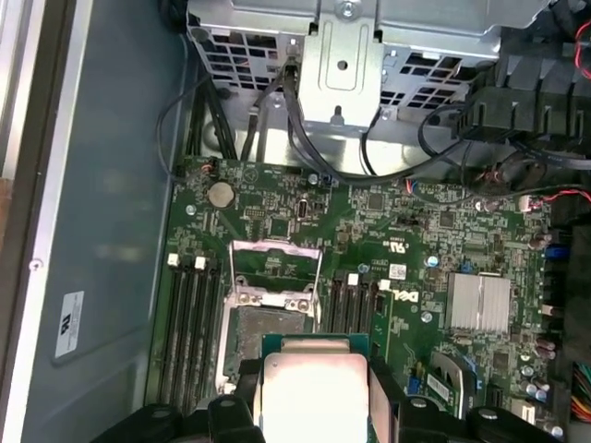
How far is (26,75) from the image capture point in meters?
0.33

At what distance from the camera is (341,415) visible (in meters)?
0.15

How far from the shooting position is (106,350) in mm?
217

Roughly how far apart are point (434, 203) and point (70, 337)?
10.25 inches

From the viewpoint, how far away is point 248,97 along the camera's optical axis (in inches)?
12.49

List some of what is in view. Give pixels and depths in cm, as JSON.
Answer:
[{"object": "motherboard", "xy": [388, 222], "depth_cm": 29.2}]

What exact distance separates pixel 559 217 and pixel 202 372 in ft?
0.99

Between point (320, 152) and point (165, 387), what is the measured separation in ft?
0.74

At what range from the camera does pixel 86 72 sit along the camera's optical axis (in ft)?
0.52

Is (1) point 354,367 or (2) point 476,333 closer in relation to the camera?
(1) point 354,367

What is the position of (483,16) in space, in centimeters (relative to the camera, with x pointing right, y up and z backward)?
(11.5, 12.7, -21.9)

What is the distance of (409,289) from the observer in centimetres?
28.8

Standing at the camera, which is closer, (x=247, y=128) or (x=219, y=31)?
(x=219, y=31)

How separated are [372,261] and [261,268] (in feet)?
0.29

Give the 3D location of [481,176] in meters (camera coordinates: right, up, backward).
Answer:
(0.150, 0.039, -0.292)

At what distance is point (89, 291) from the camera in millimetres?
191

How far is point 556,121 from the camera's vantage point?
222mm

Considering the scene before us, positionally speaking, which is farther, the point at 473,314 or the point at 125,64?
the point at 473,314
